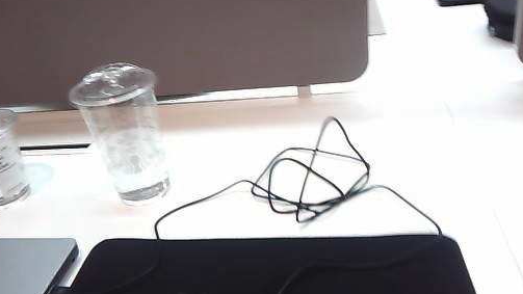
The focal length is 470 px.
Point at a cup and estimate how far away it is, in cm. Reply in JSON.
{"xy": [114, 98], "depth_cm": 48.8}
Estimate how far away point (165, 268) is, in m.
0.459
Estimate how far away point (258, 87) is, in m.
0.751
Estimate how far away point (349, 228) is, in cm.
47.5
